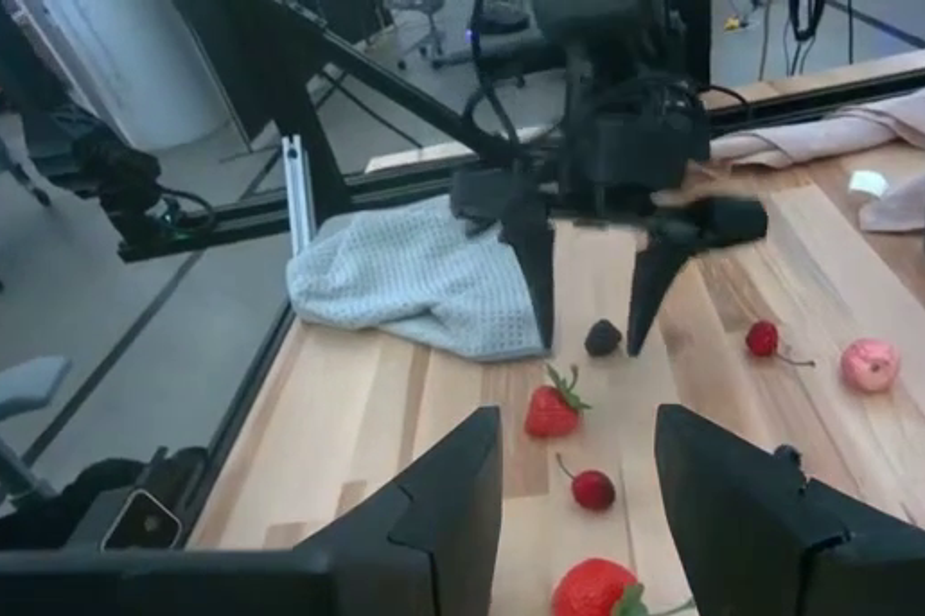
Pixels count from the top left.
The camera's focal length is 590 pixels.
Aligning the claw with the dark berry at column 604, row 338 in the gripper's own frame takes 4.4 centimeters to the right and 9.6 centimeters down.
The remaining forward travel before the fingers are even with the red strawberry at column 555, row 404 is 22.5 centimeters.
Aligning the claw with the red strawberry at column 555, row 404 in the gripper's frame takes 0.8 centimeters to the right and 11.5 centimeters down.
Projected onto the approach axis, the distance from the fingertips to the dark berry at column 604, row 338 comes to 28.8 centimeters.
